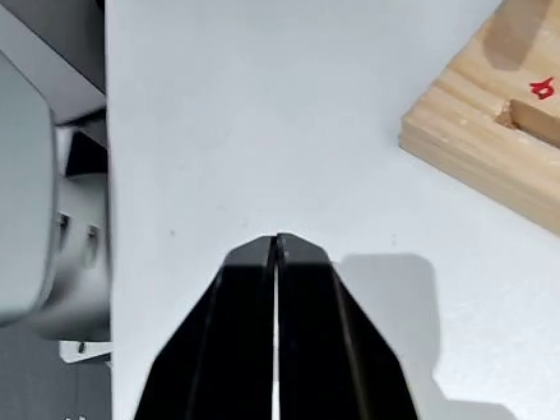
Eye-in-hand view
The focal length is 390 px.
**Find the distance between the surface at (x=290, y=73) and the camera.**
Its depth is about 24.2cm.

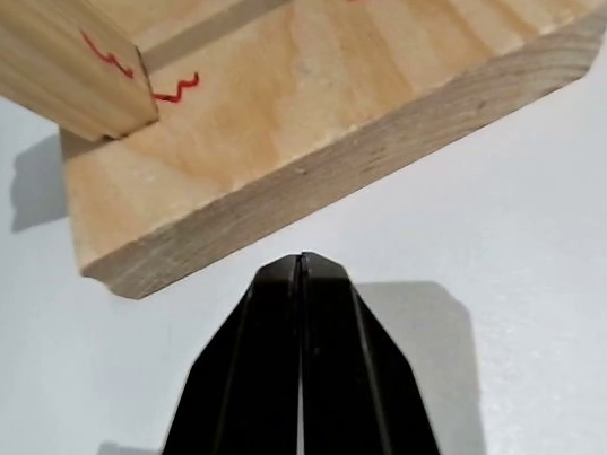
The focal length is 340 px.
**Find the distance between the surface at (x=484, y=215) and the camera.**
Its depth is about 11.6cm.

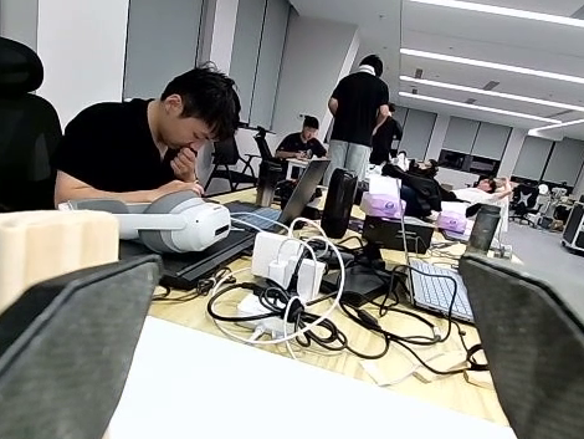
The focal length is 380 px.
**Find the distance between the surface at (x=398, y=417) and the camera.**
Its depth is about 40.0cm.

